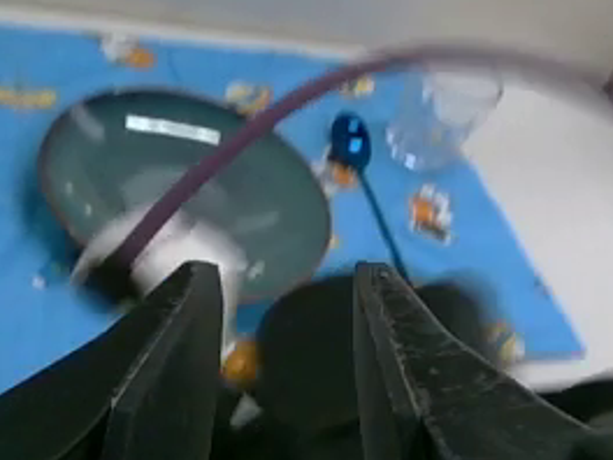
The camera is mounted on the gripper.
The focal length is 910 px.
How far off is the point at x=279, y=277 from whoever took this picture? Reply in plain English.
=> The point at x=279, y=277 lies at roughly 63.5 centimetres from the camera.
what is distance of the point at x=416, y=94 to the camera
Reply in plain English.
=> The camera is separated from the point at x=416, y=94 by 88.0 centimetres.
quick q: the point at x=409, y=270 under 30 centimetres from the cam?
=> no
